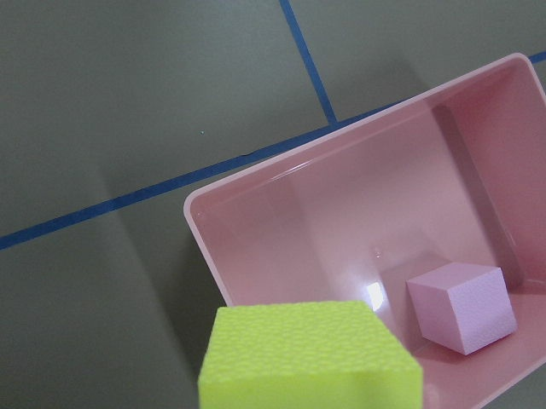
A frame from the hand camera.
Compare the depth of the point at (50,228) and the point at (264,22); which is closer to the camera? The point at (50,228).
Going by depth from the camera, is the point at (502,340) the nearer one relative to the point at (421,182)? Yes.
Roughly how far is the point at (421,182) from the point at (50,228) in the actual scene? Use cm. ~35.9 cm.
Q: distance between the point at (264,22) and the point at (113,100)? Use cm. ~16.6 cm.
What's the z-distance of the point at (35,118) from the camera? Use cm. ~34.3 cm.
